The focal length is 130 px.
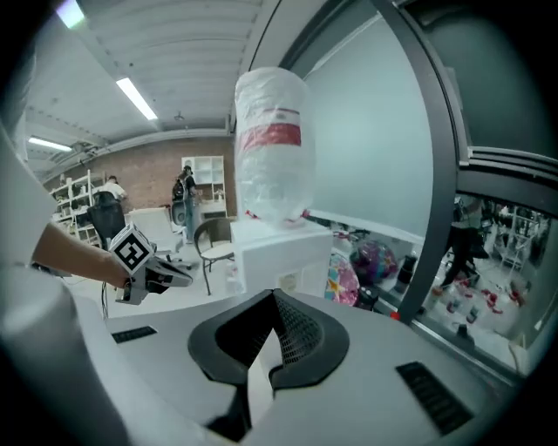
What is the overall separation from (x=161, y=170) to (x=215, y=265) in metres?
3.041

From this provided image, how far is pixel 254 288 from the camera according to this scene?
0.319 meters

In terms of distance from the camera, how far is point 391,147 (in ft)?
1.485

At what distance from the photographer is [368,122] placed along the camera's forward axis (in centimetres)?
51.5

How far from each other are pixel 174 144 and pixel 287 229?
160.83 inches

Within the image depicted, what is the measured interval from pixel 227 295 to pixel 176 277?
1.185 meters

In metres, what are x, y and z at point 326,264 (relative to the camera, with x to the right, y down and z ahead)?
(0.155, 0.134, 0.404)

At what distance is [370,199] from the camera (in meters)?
0.614

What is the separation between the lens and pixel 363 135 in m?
0.567

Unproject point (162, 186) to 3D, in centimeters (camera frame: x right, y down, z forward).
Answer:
(-302.1, -94.4, 272.7)

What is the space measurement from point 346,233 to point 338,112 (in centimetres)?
78.9

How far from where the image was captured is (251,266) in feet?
1.007

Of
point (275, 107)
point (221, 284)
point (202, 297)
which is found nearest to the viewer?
point (275, 107)

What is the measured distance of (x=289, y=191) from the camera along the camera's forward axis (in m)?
0.351

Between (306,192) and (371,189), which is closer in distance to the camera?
(306,192)

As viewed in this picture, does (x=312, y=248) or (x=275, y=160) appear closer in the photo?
(x=275, y=160)

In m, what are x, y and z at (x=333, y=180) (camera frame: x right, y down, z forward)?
(0.376, -0.289, 0.843)

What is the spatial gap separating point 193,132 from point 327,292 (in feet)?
12.723

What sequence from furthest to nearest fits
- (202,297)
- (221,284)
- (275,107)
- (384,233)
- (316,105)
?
1. (221,284)
2. (202,297)
3. (316,105)
4. (384,233)
5. (275,107)

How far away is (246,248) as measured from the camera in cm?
29.2

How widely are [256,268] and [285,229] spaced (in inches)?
5.74

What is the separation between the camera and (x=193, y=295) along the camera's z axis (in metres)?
1.140

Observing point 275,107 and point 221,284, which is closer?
point 275,107
